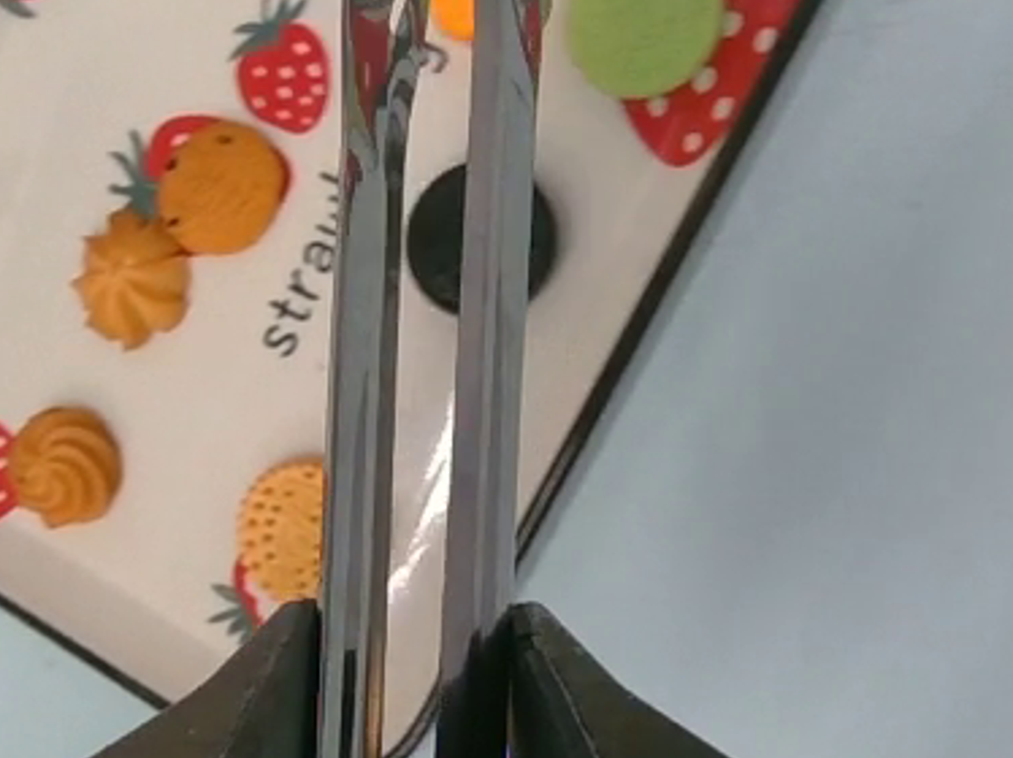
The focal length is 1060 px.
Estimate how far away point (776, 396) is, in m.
0.31
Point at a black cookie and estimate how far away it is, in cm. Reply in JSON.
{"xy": [437, 217], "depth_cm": 31.8}
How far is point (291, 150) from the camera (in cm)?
33.8
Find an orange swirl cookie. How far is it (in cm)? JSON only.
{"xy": [69, 469], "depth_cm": 35.3}
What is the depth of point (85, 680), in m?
0.38
